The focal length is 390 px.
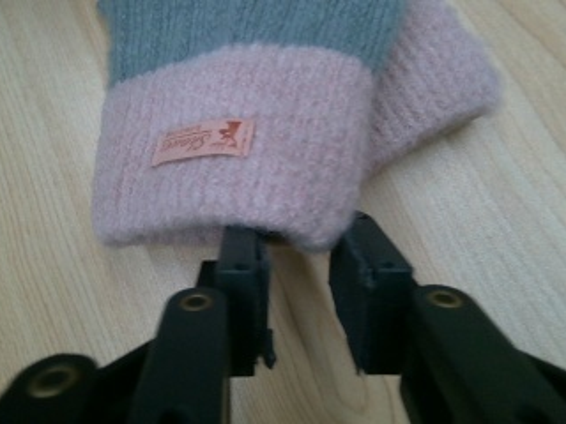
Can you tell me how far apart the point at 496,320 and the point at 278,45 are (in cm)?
10.7

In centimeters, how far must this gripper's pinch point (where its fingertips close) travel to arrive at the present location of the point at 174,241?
4.2

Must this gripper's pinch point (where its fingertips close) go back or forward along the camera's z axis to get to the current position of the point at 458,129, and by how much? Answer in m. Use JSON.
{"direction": "forward", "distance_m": 0.019}

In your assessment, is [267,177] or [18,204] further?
[18,204]

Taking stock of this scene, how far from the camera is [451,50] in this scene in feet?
0.39

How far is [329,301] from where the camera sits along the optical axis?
0.12m

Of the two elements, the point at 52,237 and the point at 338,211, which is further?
the point at 52,237

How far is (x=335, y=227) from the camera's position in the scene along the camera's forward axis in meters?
0.09

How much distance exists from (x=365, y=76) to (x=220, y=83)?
0.04m

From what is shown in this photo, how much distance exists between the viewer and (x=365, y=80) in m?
0.11

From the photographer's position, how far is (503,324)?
0.401ft

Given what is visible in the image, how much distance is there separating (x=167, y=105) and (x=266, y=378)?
0.09 m

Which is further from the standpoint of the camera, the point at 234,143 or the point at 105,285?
the point at 105,285

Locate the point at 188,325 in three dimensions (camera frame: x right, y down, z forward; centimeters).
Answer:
(-1.5, 1.8, 6.1)

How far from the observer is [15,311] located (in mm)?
128

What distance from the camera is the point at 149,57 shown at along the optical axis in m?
0.12

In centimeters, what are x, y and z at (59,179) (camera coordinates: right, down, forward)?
(-8.1, -1.2, 13.5)

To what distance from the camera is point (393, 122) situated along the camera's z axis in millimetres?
118

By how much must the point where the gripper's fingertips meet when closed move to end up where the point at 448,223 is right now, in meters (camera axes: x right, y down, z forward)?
(0.051, -0.003, 0.015)

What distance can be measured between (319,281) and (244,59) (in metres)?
0.07

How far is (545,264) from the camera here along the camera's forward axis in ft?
0.41

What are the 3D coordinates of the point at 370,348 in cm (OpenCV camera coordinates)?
(1.7, 2.7, 7.5)

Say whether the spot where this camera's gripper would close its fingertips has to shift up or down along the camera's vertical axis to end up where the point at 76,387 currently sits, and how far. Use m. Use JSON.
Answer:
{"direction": "down", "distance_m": 0.018}

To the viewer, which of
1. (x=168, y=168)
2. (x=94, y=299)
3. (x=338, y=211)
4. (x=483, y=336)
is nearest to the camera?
(x=483, y=336)

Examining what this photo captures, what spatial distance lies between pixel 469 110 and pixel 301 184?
58 millimetres

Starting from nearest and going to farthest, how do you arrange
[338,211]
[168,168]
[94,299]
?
[338,211] < [168,168] < [94,299]

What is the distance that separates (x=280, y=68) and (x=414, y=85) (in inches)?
1.63
